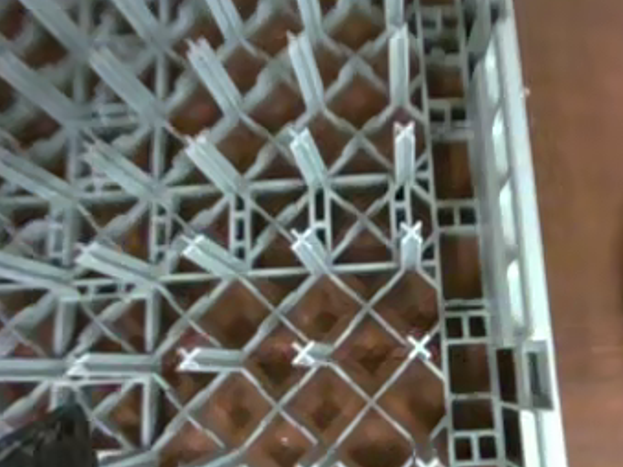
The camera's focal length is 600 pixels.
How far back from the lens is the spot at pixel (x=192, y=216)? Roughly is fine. It's roughly 39 centimetres from the lens.
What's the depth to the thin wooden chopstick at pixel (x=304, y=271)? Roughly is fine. I can't spot any thin wooden chopstick.
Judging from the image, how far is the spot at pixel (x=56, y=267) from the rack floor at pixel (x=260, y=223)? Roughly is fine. roughly 12 centimetres
